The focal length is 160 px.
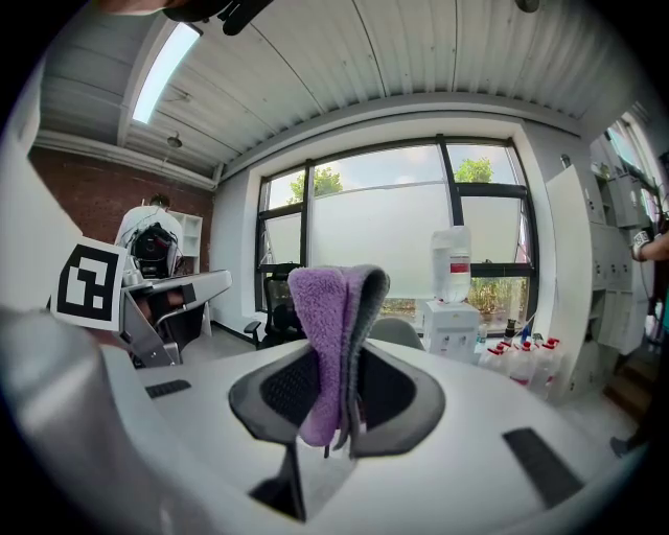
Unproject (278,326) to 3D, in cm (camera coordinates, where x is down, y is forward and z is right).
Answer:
(62.1, 140.0, -58.9)

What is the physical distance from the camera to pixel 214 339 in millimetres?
1829

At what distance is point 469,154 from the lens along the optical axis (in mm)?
1264

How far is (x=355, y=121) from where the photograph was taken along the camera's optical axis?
4.588 feet

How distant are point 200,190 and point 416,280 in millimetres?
3738

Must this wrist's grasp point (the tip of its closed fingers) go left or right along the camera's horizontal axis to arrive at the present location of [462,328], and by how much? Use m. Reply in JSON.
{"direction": "right", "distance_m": 0.732}

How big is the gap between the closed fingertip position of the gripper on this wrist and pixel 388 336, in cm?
88.9

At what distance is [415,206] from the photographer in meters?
1.509

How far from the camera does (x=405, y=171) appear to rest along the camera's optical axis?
5.104 ft

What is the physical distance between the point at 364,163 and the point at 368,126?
1.471ft

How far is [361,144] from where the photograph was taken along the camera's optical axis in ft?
5.496

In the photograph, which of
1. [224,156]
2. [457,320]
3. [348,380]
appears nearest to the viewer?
[348,380]

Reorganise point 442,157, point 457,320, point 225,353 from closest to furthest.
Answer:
point 457,320
point 442,157
point 225,353

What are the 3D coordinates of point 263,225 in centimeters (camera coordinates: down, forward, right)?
(-59.4, 232.7, -120.4)

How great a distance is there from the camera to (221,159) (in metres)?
2.040

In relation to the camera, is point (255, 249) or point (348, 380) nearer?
point (348, 380)

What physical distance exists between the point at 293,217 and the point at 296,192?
374mm

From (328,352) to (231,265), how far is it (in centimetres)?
261.1

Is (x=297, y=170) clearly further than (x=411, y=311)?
Yes

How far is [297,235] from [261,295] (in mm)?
1093

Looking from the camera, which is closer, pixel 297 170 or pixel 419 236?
pixel 419 236

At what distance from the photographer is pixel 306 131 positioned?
5.037ft

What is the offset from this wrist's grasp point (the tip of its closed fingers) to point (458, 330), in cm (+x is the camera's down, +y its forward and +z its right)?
(35.2, 64.9, 70.9)

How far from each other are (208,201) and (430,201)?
141.36 inches

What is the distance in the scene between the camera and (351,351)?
8.8 centimetres

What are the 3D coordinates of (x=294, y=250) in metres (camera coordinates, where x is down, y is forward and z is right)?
(-0.169, 2.127, -0.629)

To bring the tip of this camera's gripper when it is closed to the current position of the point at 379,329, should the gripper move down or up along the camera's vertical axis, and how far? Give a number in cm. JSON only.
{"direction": "down", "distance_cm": 35.0}
